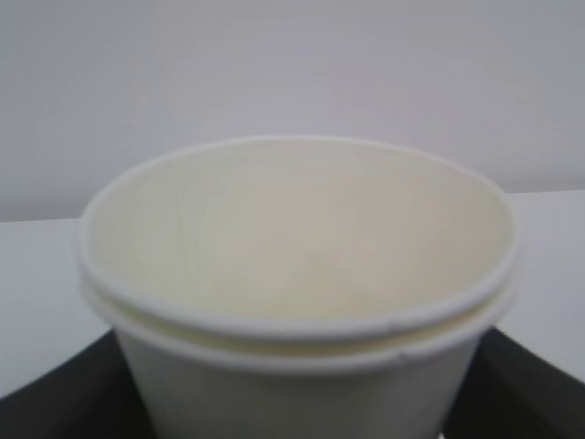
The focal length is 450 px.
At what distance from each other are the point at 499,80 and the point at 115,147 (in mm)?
228

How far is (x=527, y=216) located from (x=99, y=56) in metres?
0.25

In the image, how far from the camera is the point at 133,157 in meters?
0.26

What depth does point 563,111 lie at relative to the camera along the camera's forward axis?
11.21 inches

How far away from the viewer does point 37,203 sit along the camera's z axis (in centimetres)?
26.9

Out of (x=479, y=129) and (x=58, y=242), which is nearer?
(x=58, y=242)

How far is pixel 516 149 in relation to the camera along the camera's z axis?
295mm

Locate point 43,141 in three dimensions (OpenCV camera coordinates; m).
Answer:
(-0.138, -0.035, 0.252)

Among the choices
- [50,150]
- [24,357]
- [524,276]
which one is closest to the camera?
[24,357]

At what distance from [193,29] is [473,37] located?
0.15 meters

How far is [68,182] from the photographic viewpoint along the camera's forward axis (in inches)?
10.47

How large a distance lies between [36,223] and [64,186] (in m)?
0.03

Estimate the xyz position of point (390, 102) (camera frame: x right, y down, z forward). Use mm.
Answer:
(58, -60, 266)

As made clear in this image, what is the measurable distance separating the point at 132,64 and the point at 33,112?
0.199 feet

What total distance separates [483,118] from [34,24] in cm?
25.3

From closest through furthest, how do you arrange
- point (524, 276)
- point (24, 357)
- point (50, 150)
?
point (24, 357) < point (524, 276) < point (50, 150)

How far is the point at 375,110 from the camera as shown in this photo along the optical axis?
267 millimetres

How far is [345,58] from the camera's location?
0.25 metres

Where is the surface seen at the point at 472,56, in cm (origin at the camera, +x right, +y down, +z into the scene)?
(10.2, -8.5, 25.8)

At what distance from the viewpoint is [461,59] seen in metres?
0.26

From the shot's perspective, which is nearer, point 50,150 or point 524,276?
point 524,276

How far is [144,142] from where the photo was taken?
0.26 meters
